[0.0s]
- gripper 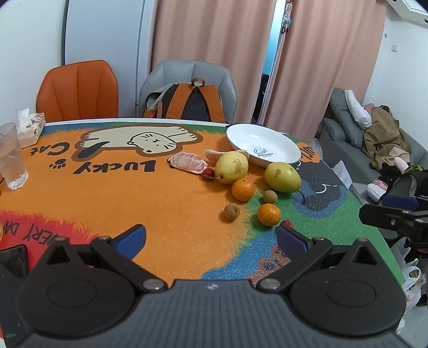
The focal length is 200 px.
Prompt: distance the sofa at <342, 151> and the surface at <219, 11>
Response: about 1.672m

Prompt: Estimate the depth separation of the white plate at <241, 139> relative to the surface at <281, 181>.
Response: about 0.165m

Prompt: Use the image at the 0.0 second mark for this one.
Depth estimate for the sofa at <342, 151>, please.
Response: about 1.635m

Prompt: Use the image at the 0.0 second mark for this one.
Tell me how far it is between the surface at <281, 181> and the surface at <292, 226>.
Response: about 0.091m

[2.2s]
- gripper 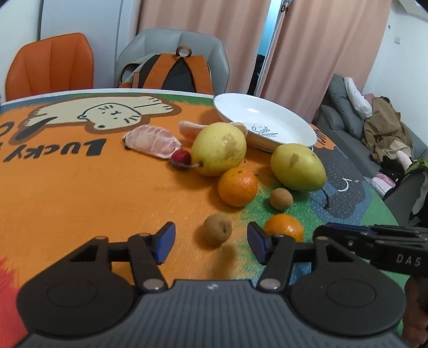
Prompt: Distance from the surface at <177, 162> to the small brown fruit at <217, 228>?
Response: about 0.100m

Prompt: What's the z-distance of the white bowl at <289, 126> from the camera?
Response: about 0.395m

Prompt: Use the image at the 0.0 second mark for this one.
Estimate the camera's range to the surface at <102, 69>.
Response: about 0.840m

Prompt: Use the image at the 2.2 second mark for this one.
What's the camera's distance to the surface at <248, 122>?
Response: about 0.379m

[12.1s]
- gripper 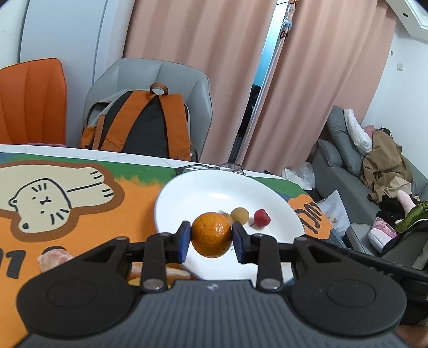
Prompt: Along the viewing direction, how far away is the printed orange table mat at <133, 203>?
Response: about 0.273m

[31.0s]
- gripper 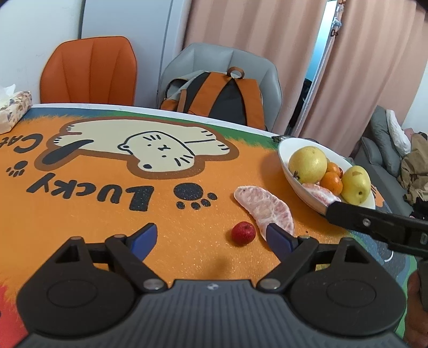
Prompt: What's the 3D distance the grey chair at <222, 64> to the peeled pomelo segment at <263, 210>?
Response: about 0.694m

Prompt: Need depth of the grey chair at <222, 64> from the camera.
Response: about 0.713m

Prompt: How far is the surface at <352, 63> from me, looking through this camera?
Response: about 1.107m

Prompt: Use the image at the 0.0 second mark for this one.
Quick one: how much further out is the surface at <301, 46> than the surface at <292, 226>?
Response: about 1.023m

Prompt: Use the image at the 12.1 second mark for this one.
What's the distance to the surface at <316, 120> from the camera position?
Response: about 1.616m

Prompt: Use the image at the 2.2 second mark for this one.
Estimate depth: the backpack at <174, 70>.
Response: about 0.646m

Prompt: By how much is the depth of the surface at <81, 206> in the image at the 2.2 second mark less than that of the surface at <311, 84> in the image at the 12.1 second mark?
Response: 1.201m

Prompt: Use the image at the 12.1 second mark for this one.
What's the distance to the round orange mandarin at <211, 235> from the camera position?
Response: about 0.131m

